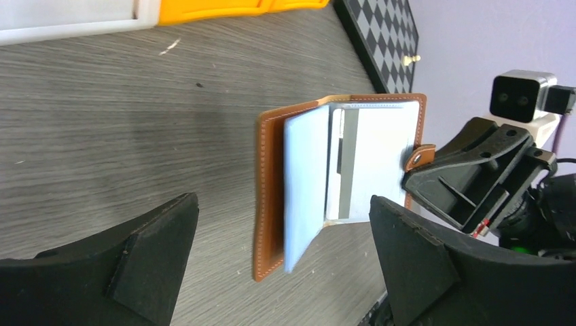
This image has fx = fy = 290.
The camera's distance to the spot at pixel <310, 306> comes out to 35.9 cm.
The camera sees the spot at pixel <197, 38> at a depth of 24.9 cm.
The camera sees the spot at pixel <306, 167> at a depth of 17.5 cm.
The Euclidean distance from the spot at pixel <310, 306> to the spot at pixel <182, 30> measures 32.9 cm.
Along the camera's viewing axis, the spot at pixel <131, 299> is 8.6 cm out.
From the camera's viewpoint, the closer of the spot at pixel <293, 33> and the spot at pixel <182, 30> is the spot at pixel <182, 30>.
